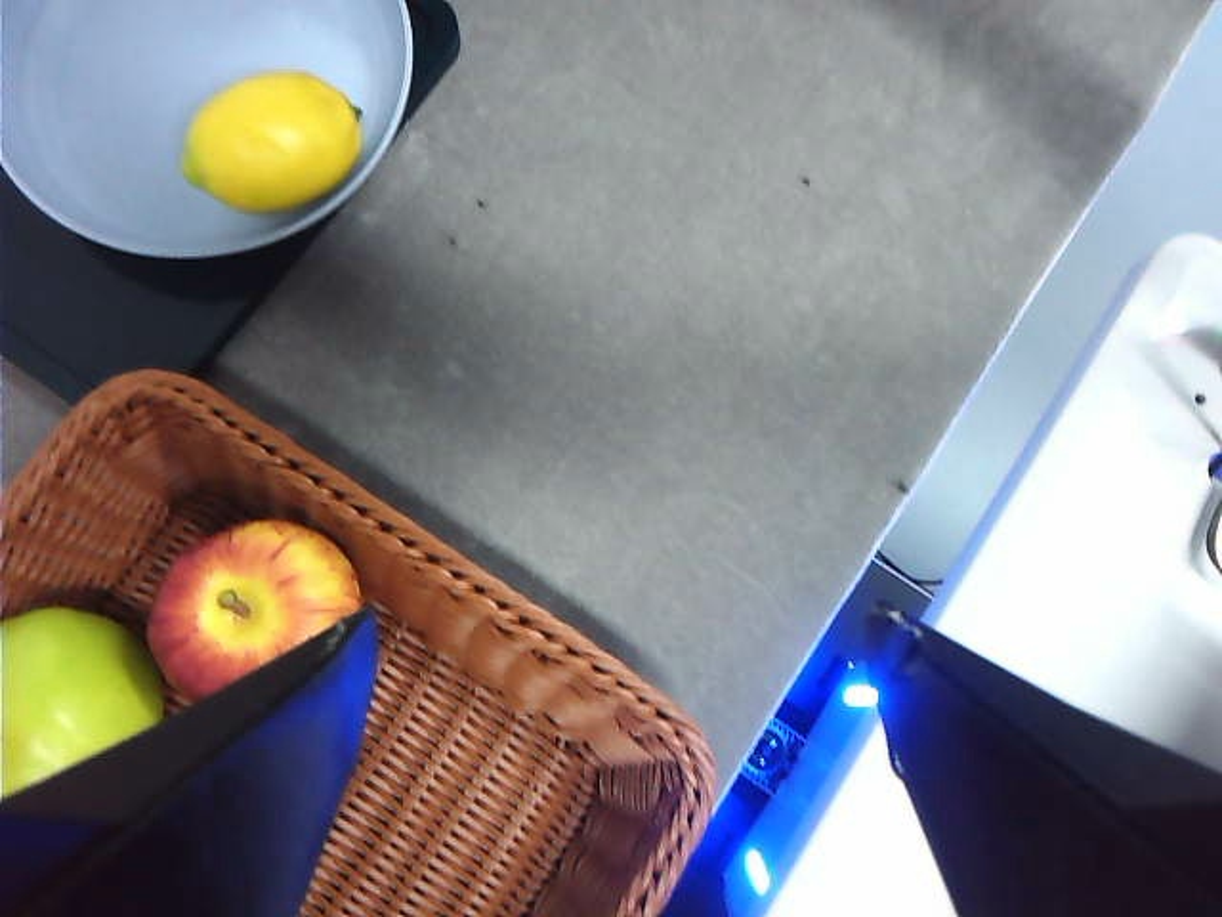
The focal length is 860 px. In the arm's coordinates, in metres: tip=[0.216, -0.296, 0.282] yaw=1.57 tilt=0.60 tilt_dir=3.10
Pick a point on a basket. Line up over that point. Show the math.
Basket: at (527, 782)
Going straight down, the gripper lands at: (613, 659)
Error right in the picture ≈ -0.011 m
Error up in the picture ≈ -0.015 m
Picture right, in the arm's axes = (cos(yaw), sin(yaw)) = (cos(1.57), sin(1.57)) = (0.001, 1.000)
Picture up, in the arm's axes = (-sin(yaw), cos(yaw)) = (-1.000, 0.001)
Move = error right * picture right + error up * picture up = -0.011 * (0.001, 1.000) + (-0.015) * (-1.000, 0.001) = (0.015, -0.011) m
Target = tip + move = (0.216, -0.296) + (0.015, -0.011) = (0.231, -0.307) m
Length of the move = sqrt(0.015^2 + (-0.011)^2) = 0.019 m
Lined up before moving (within 0.02 m)? 0.019 < 0.02, so yes
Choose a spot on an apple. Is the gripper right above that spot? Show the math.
Apple: at (264, 583)
Going straight down, the gripper lands at: (613, 659)
Error right in the picture ≈ -0.130 m
Error up in the picture ≈ 0.029 m
Picture right, in the arm's axes = (cos(yaw), sin(yaw)) = (cos(1.57), sin(1.57)) = (0.001, 1.000)
Picture up, in the arm's axes = (-sin(yaw), cos(yaw)) = (-1.000, 0.001)
Move = error right * picture right + error up * picture up = -0.130 * (0.001, 1.000) + 0.029 * (-1.000, 0.001) = (-0.029, -0.130) m
Target = tip + move = (0.216, -0.296) + (-0.029, -0.130) = (0.187, -0.426) m
Length of the move = sqrt((-0.029)^2 + (-0.130)^2) = 0.133 m
Lined up (within 0.02 m)? 0.133 >= 0.02, so no
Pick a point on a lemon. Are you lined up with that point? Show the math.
Lemon: at (273, 142)
Going straight down, the gripper lands at: (613, 659)
Error right in the picture ≈ -0.148 m
Error up in the picture ≈ 0.223 m
Picture right, in the arm's axes = (cos(yaw), sin(yaw)) = (cos(1.57), sin(1.57)) = (0.001, 1.000)
Picture up, in the arm's axes = (-sin(yaw), cos(yaw)) = (-1.000, 0.001)
Move = error right * picture right + error up * picture up = -0.148 * (0.001, 1.000) + 0.223 * (-1.000, 0.001) = (-0.223, -0.148) m
Target = tip + move = (0.216, -0.296) + (-0.223, -0.148) = (-0.007, -0.444) m
Length of the move = sqrt((-0.223)^2 + (-0.148)^2) = 0.268 m
Lined up (within 0.02 m)? 0.268 >= 0.02, so no
